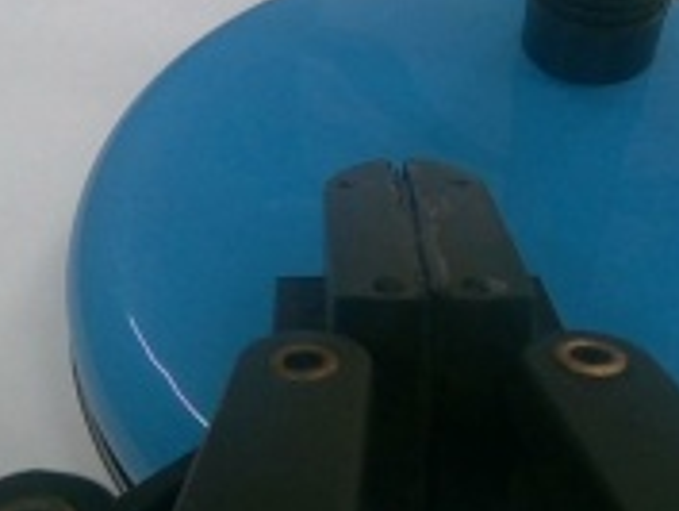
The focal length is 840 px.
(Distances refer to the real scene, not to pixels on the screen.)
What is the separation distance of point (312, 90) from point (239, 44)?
19 mm

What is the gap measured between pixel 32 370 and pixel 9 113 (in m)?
0.068

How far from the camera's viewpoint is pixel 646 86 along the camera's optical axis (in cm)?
14.7

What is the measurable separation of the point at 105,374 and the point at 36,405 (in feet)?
0.081

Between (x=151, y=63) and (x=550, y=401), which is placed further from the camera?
(x=151, y=63)

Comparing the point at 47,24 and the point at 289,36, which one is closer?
the point at 289,36

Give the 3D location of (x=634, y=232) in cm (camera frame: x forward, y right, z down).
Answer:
(12.9, 4.6, -0.4)

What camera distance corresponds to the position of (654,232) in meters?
0.129

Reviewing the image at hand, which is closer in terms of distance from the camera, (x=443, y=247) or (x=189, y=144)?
(x=443, y=247)

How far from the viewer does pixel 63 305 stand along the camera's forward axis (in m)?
0.151

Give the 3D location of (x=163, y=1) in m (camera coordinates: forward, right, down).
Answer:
(0.205, -0.044, -0.063)

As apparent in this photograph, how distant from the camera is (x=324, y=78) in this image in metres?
0.150

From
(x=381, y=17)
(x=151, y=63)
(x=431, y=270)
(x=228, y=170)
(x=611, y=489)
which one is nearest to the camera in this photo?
(x=611, y=489)

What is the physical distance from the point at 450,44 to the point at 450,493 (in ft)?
0.316

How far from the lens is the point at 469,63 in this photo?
0.151 m

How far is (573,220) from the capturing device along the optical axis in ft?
0.427

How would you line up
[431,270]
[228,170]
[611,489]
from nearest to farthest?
[611,489]
[431,270]
[228,170]

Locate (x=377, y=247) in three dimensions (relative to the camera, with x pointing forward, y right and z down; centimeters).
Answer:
(9.0, 0.4, -0.1)

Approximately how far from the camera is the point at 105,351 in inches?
4.89

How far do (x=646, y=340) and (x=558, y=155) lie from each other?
0.117 feet

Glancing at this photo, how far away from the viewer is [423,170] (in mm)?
108

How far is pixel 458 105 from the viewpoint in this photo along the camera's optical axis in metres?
0.146
